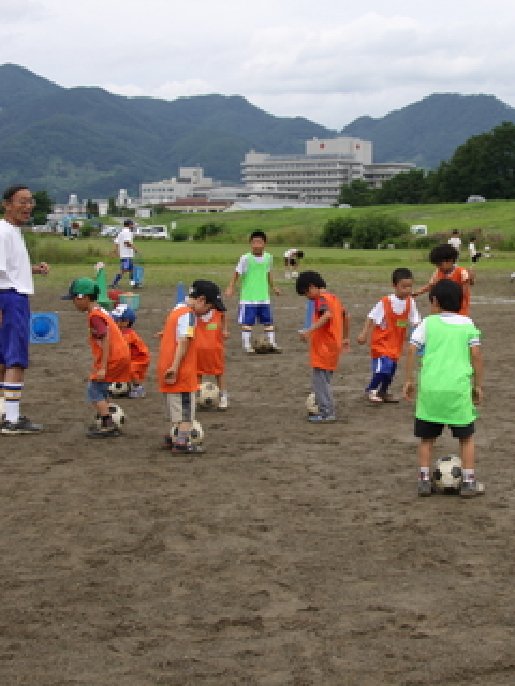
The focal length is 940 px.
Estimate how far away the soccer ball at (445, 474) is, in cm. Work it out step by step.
Opposite edges: (448, 454), (448, 494)
Physical span ~ 28.3 cm
Apparent span = 494 - 454 = 40 px
Depth = focal length * physical span / apparent span = 940 * 28.3 / 40 = 665.0 cm
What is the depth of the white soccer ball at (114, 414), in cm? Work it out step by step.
Opposite edges: (94, 419), (127, 419)
Physical span ~ 32.0 cm
Apparent span = 127 - 94 = 33 px
Depth = focal length * physical span / apparent span = 940 * 32.0 / 33 = 911.5 cm
